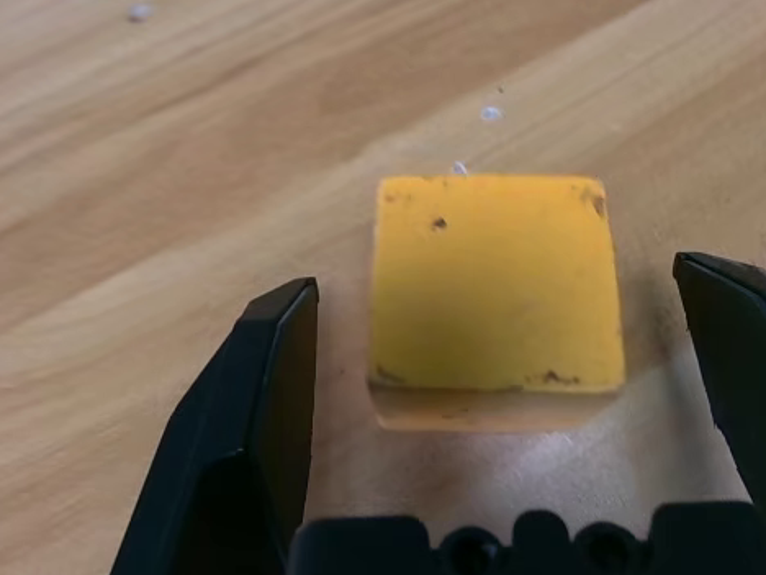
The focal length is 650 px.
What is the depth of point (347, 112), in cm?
16.5
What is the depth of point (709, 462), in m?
0.133
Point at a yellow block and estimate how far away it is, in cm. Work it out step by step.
Pixel: (496, 333)
Opposite edges: (372, 303), (617, 303)
Size in the image = 617 - 372 = 245 px
Actual size ≈ 4.0 cm
Depth = focal length · actual size / size in the image = 650 · 4.0 / 245 = 10.6 cm
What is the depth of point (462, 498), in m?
0.131
